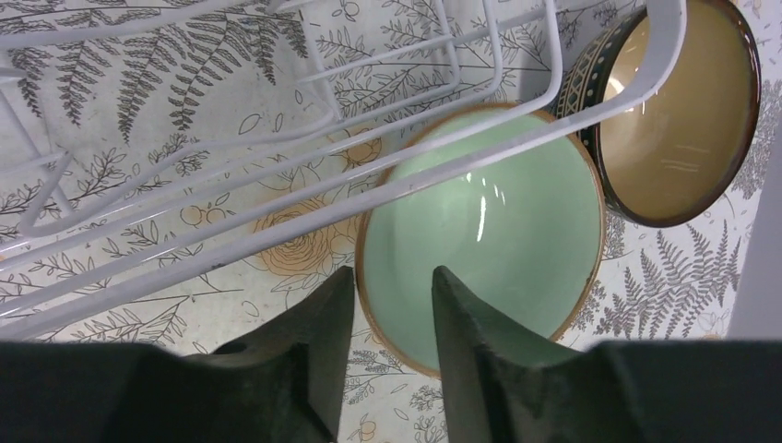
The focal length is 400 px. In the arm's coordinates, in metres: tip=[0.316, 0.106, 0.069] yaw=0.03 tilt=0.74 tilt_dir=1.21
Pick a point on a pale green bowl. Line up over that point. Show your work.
Pale green bowl: pixel (506, 223)
Spot straight below the gripper: (382, 265)
Gap right in the image ≈ 0.073 m
Gap up in the image ≈ 0.008 m
Image right, in the arm's axes = (cos(yaw), sin(yaw)) = (cos(0.03), sin(0.03)) = (1.000, 0.030)
Image up, in the arm's axes = (-sin(yaw), cos(yaw)) = (-0.030, 1.000)
Move = gap right * image right + gap up * image up = 0.073 * (1.000, 0.030) + 0.008 * (-0.030, 1.000) = (0.073, 0.010) m
Target = tip + move = (0.316, 0.106) + (0.073, 0.010) = (0.389, 0.116) m
Distance to move = sqrt(0.073^2 + 0.010^2) = 0.074 m
Lined up before the move (within 0.02 m)? 0.074 >= 0.02, so no
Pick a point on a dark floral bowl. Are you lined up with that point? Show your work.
Dark floral bowl: pixel (669, 148)
Spot straight below the gripper: (382, 265)
Gap right in the image ≈ 0.178 m
Gap up in the image ≈ 0.045 m
Image right, in the arm's axes = (cos(yaw), sin(yaw)) = (cos(0.03), sin(0.03)) = (1.000, 0.030)
Image up, in the arm's axes = (-sin(yaw), cos(yaw)) = (-0.030, 1.000)
Move = gap right * image right + gap up * image up = 0.178 * (1.000, 0.030) + 0.045 * (-0.030, 1.000) = (0.177, 0.050) m
Target = tip + move = (0.316, 0.106) + (0.177, 0.050) = (0.493, 0.156) m
Distance to move = sqrt(0.177^2 + 0.050^2) = 0.184 m
Lined up (within 0.02 m)? 0.184 >= 0.02, so no
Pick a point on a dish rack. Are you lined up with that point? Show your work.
Dish rack: pixel (28, 327)
Spot straight below the gripper: (382, 265)
Gap right in the image ≈ -0.092 m
Gap up in the image ≈ 0.012 m (measured parallel to the ground, though from here the point appears below the landing spot)
Image right, in the arm's axes = (cos(yaw), sin(yaw)) = (cos(0.03), sin(0.03)) = (1.000, 0.030)
Image up, in the arm's axes = (-sin(yaw), cos(yaw)) = (-0.030, 1.000)
Move = gap right * image right + gap up * image up = -0.092 * (1.000, 0.030) + 0.012 * (-0.030, 1.000) = (-0.092, 0.009) m
Target = tip + move = (0.316, 0.106) + (-0.092, 0.009) = (0.224, 0.115) m
Distance to move = sqrt((-0.092)^2 + 0.009^2) = 0.092 m
Lined up (within 0.02 m)? 0.092 >= 0.02, so no
